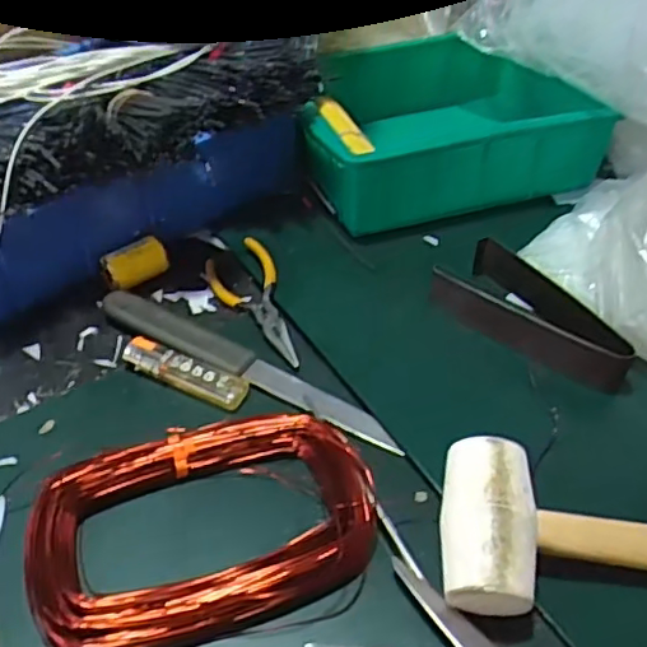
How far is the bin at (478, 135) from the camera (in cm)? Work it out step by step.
Edge pixels: (308, 170), (618, 113)
Actual size parallel to the image plane ≈ 26.7 cm
Size in pixels = √((618 − 308)² + (170 − 113)²) = 315 px
Focal length ≈ 730 px
Distance = focal length × actual size ÷ size in pixels = 730 × 26.7 ÷ 315 = 61.9 cm
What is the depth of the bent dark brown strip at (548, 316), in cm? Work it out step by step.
Edge pixels: (434, 265), (617, 391)
Actual size parallel to the image plane ≈ 14.7 cm
Size in pixels = √((617 − 434)² + (391 − 265)²) = 222 px
Distance = focal length × actual size ÷ size in pixels = 730 × 14.7 ÷ 222 = 48.3 cm
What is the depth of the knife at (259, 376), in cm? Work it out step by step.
Edge pixels: (103, 297), (395, 443)
Actual size parallel to the image plane ≈ 21.2 cm
Size in pixels = √((395 − 103)² + (443 − 297)²) = 326 px
Distance = focal length × actual size ÷ size in pixels = 730 × 21.2 ÷ 326 = 47.5 cm
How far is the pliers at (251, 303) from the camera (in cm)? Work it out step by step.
Edge pixels: (246, 237), (297, 368)
Actual size parallel to the image plane ≈ 9.9 cm
Size in pixels = √((297 − 246)² + (368 − 237)²) = 141 px
Distance = focal length × actual size ÷ size in pixels = 730 × 9.9 ÷ 141 = 51.3 cm
